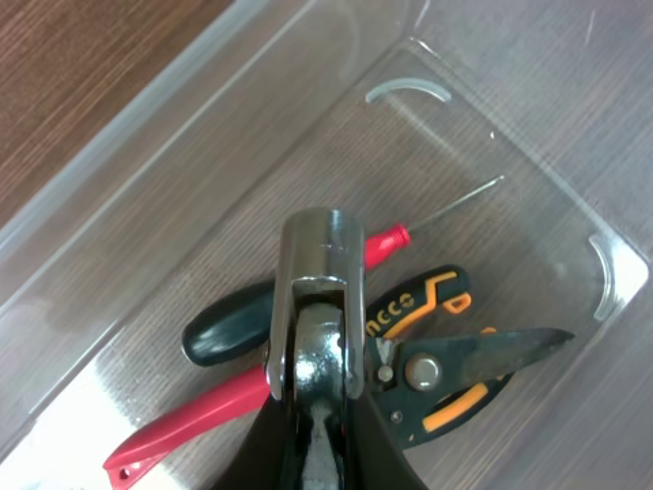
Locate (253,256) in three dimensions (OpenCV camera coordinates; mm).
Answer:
(-31, 5, 188)

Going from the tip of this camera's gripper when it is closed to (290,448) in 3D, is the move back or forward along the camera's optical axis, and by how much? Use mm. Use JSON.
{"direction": "back", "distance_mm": 29}

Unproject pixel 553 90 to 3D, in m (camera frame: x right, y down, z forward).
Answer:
(0.104, -0.071, 0.202)

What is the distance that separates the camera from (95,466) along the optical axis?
17.9 cm

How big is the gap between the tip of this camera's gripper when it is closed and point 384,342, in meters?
0.072

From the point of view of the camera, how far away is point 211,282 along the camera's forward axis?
0.186 m

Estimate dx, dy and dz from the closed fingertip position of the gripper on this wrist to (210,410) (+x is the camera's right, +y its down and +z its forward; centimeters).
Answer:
(-3.9, 2.4, 5.9)

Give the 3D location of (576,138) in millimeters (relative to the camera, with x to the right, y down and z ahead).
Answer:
(114, -49, 202)

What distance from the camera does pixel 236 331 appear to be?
0.168m

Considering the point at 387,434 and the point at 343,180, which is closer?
the point at 387,434

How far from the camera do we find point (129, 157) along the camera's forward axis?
0.187m

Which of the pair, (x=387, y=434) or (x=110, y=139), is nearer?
(x=387, y=434)

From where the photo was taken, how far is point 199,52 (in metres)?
0.192

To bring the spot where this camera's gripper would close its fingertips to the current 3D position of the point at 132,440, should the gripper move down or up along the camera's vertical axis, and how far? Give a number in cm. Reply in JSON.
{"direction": "down", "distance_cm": 3.4}

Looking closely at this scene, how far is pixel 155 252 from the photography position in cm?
18.6

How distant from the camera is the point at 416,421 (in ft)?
0.519

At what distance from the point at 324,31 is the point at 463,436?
0.616ft

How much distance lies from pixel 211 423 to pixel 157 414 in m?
0.041

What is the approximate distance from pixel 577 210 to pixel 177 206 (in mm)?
178

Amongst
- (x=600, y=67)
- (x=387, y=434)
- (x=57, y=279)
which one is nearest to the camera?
(x=387, y=434)

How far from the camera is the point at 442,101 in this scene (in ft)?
0.648

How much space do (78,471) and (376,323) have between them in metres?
0.137

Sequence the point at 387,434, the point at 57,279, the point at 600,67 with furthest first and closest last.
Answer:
1. the point at 600,67
2. the point at 57,279
3. the point at 387,434

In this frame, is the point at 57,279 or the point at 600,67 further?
the point at 600,67

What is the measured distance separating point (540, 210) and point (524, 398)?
0.275ft

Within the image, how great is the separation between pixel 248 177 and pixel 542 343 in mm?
133

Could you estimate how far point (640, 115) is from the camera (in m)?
0.204
